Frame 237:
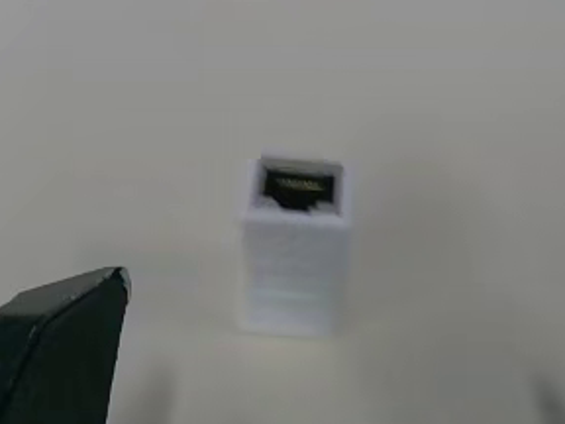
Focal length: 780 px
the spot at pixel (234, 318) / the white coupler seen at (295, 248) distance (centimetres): 2.4
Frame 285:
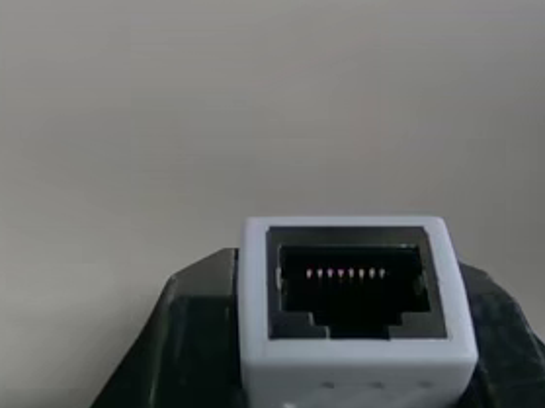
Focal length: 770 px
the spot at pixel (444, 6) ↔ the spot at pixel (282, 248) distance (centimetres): 11.6
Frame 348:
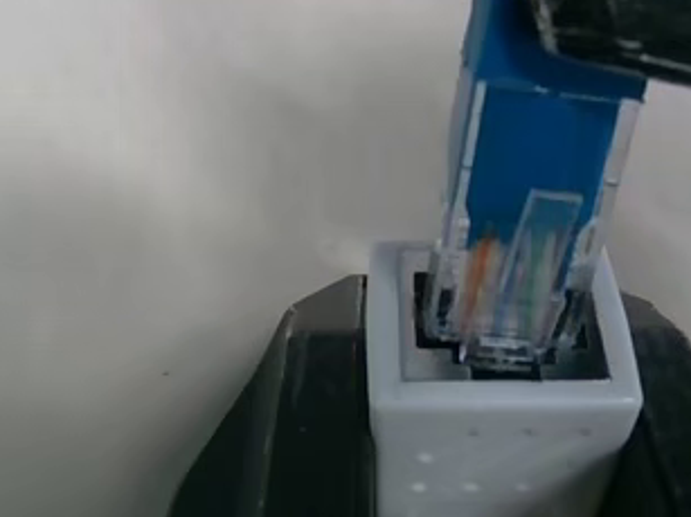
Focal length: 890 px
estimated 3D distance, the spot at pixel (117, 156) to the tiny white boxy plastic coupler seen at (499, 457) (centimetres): 6.3
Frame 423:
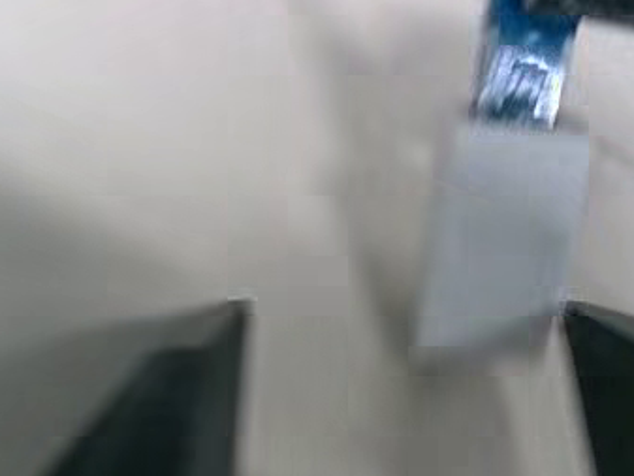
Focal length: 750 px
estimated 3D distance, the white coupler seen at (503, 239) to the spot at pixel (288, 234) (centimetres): 3.6
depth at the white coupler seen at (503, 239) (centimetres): 10.9
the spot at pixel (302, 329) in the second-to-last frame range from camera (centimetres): 7.7
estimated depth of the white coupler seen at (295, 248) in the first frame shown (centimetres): 14.2
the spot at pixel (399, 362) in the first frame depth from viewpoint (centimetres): 14.8
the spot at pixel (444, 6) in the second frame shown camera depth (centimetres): 17.5
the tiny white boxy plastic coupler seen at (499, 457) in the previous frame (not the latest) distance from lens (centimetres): 7.0
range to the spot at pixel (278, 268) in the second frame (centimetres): 7.5
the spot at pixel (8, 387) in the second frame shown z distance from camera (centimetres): 9.5
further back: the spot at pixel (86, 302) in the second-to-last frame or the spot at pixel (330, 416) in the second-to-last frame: spot at pixel (86, 302) in the second-to-last frame
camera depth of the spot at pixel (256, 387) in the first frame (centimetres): 14.5
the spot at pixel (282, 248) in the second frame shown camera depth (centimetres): 7.7
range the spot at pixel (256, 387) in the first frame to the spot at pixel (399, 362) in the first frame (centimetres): 2.8
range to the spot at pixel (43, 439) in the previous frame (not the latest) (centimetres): 9.5
